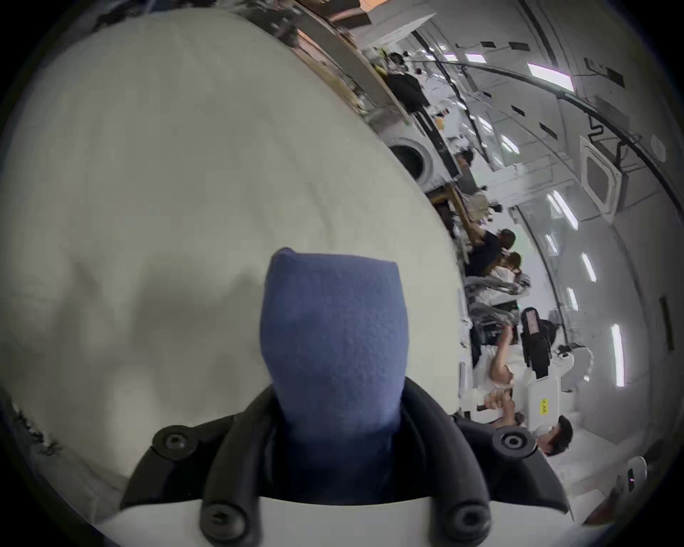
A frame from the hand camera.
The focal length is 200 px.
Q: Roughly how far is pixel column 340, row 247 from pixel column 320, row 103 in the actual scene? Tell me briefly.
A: The straight-line distance between pixel column 340, row 247 and pixel column 320, row 103 is 0.451 m.
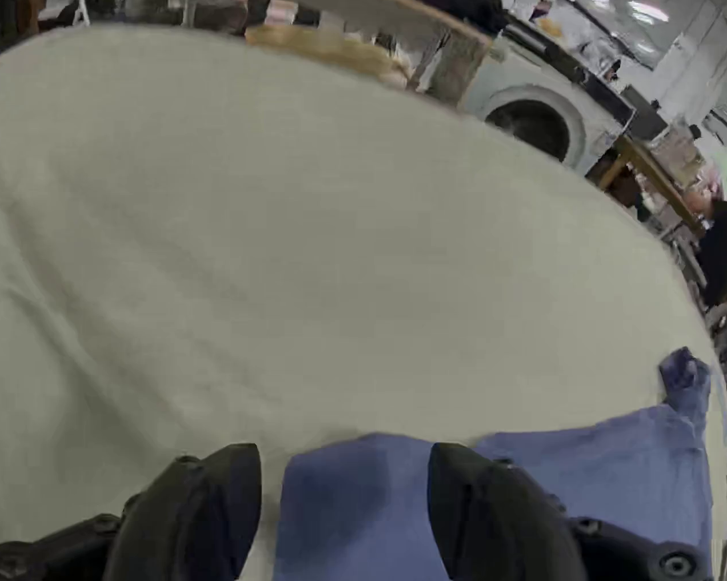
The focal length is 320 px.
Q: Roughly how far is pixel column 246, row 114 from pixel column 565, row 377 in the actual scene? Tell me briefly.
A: The straight-line distance between pixel column 246, row 114 and pixel column 565, row 377 is 0.310 m.
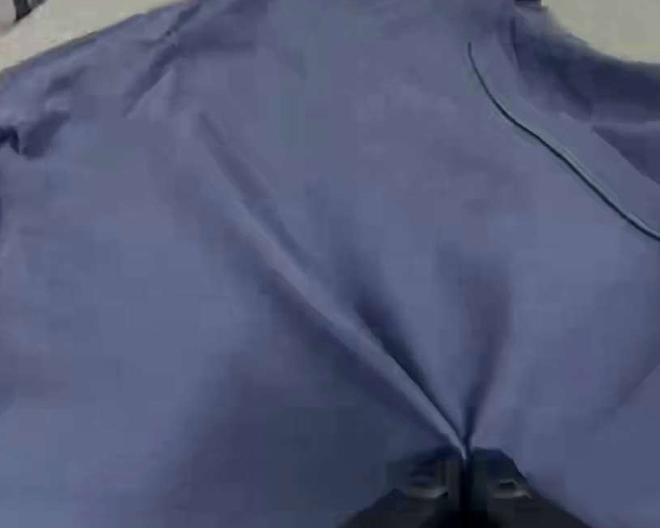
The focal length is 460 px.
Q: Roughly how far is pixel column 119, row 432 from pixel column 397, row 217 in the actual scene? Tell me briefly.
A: The straight-line distance between pixel column 119, row 432 and pixel column 397, row 217 is 0.115 m.
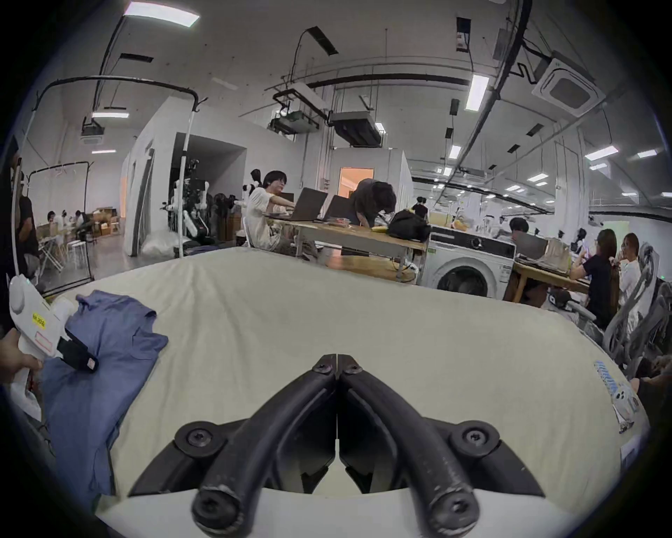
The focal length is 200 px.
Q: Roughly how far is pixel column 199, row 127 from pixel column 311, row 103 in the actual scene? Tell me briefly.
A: The straight-line distance between pixel column 199, row 127 and pixel column 311, row 103 is 2.564 m.
